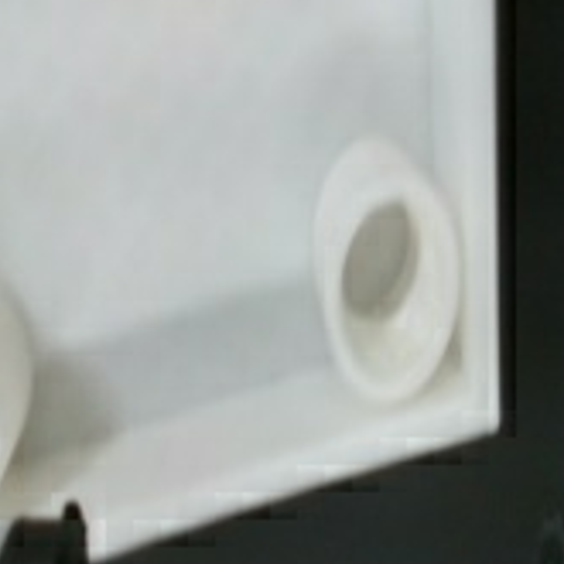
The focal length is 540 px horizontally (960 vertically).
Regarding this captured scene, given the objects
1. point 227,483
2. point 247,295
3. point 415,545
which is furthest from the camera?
point 415,545

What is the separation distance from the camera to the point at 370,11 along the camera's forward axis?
146mm

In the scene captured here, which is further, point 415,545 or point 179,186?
point 415,545

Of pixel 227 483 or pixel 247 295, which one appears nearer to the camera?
pixel 227 483

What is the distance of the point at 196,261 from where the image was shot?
6.11 inches

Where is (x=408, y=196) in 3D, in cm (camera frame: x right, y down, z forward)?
(3.1, -1.2, 13.1)

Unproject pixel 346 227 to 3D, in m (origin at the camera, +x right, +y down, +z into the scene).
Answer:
(0.016, -0.007, 0.129)

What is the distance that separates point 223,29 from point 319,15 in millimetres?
26

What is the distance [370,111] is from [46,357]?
0.10m

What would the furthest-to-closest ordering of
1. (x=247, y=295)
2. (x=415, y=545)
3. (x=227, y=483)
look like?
(x=415, y=545), (x=247, y=295), (x=227, y=483)

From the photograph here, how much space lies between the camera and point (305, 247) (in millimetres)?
157

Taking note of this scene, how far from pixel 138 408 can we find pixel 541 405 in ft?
0.41

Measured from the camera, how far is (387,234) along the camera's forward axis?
6.12 inches

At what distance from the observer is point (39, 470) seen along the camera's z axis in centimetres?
15.8

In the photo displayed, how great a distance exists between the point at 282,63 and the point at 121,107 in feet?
0.14

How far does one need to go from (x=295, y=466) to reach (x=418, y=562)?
0.210 feet

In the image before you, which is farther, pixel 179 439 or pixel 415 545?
pixel 415 545

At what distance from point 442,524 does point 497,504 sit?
0.060 feet

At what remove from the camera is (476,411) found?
0.488 ft

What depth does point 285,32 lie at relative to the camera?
146mm

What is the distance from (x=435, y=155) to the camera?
15.4 cm

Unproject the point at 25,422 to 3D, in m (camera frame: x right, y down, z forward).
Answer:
(-0.076, 0.023, 0.160)

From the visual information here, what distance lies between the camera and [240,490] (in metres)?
0.14
